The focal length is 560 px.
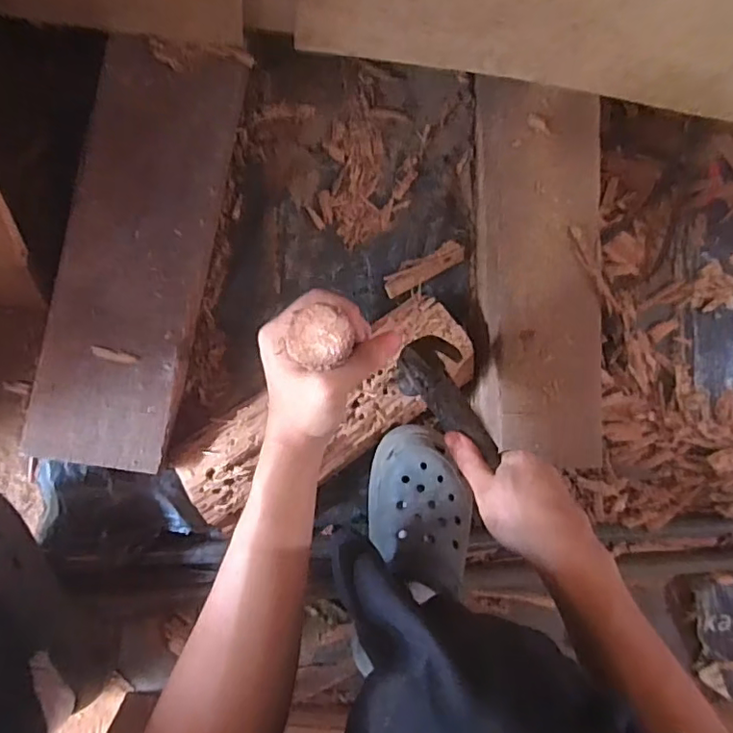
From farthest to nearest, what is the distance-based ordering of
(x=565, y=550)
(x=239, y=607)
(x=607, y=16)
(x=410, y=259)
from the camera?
(x=410, y=259) > (x=607, y=16) > (x=565, y=550) > (x=239, y=607)

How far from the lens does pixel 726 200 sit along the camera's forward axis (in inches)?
28.23

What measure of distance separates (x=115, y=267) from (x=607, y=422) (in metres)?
0.53

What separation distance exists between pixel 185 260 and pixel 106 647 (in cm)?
37.2

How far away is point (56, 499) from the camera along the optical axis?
0.56 metres

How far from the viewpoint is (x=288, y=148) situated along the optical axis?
0.59 m

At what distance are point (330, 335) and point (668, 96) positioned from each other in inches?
20.47

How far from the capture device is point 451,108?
24.47 inches

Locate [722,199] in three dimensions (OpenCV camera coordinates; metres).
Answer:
(0.453, -0.212, 0.716)

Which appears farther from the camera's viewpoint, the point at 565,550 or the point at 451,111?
the point at 451,111

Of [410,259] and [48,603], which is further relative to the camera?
[410,259]

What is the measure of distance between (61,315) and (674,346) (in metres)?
0.67

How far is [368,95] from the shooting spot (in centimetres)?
61.2

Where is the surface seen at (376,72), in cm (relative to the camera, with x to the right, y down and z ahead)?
(1.1, -32.0, 61.3)

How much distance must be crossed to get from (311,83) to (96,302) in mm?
326

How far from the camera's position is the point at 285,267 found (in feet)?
1.89

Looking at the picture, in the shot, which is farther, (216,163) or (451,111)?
(451,111)

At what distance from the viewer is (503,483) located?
41.3 cm

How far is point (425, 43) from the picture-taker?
1.676ft

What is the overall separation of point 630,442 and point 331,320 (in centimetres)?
45.3

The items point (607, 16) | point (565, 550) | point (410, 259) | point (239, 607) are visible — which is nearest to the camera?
point (239, 607)

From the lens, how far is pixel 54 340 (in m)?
0.48

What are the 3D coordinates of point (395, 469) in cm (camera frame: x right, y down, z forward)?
(2.8, 9.8, 53.5)
